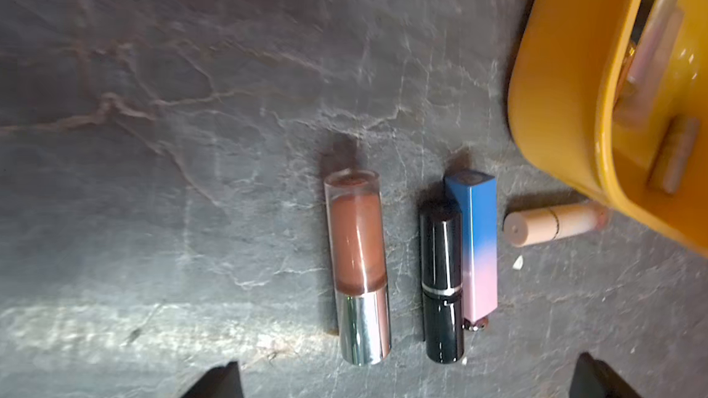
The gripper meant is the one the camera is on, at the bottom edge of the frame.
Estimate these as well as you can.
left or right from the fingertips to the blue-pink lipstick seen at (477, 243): right
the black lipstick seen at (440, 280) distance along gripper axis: 8.7cm
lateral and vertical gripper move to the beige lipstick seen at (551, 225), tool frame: right by 8.4cm and down by 5.9cm
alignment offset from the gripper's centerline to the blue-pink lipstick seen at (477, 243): right by 3.5cm and down by 4.3cm
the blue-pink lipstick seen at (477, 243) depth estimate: 20.5cm
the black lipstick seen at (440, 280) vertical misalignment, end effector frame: down by 5.3cm
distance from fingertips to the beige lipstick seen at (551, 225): 17.1cm
